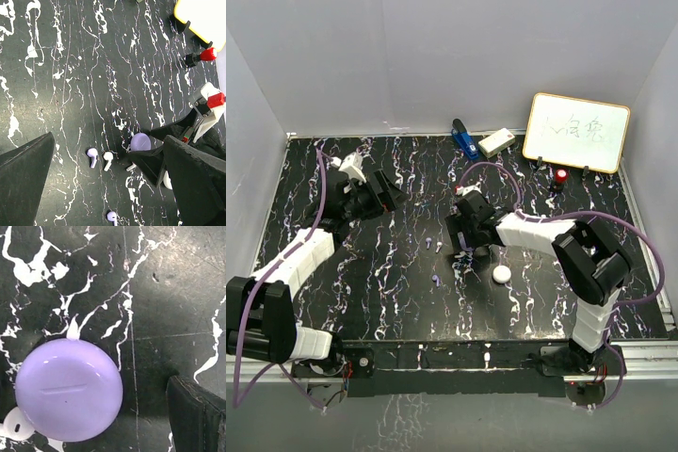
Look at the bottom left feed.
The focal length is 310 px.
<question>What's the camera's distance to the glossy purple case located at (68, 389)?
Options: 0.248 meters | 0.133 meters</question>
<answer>0.133 meters</answer>
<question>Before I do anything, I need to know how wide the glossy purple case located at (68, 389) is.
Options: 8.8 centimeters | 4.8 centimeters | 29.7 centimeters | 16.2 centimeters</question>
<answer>4.8 centimeters</answer>
